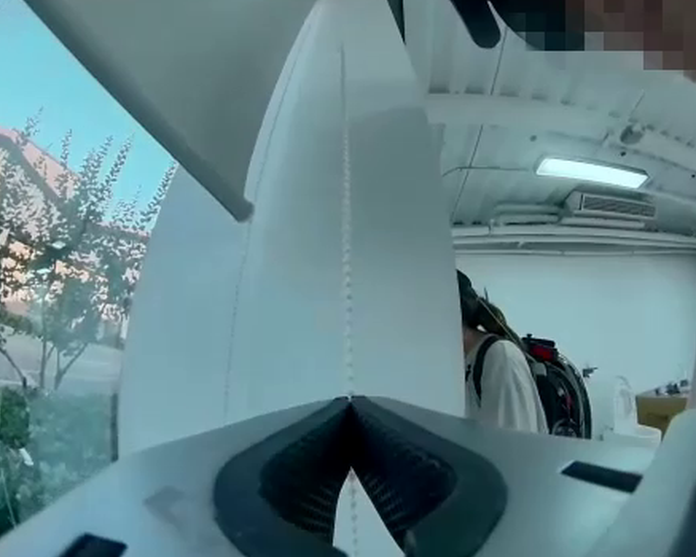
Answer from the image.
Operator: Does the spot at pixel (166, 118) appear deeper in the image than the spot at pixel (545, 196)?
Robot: Nope.
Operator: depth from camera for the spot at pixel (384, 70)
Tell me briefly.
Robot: Close to 30 centimeters.
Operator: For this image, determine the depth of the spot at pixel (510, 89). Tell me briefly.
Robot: That's 112 centimeters.
